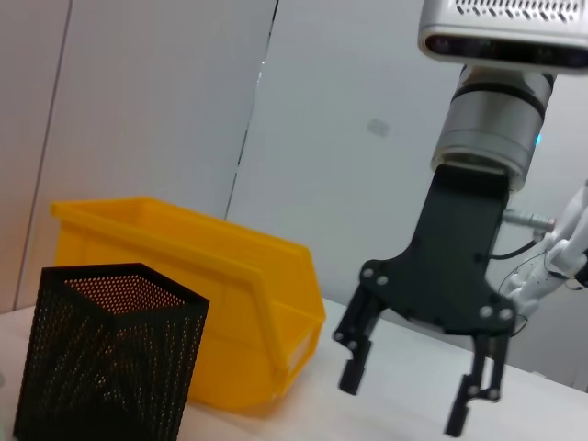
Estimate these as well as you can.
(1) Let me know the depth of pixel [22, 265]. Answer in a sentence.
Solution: The camera is separated from pixel [22, 265] by 51.9 cm.
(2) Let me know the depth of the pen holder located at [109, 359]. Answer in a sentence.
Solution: The camera is separated from the pen holder located at [109, 359] by 29.9 cm.
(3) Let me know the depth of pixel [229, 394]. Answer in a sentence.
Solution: The camera is separated from pixel [229, 394] by 43.2 cm.
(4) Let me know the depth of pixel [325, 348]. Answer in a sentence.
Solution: The camera is separated from pixel [325, 348] by 62.8 cm.
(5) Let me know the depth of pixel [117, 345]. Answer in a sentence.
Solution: The camera is separated from pixel [117, 345] by 29.9 cm.
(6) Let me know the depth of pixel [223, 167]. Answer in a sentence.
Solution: The camera is separated from pixel [223, 167] by 84.3 cm.
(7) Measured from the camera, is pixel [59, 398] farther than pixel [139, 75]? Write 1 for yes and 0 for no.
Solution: 0
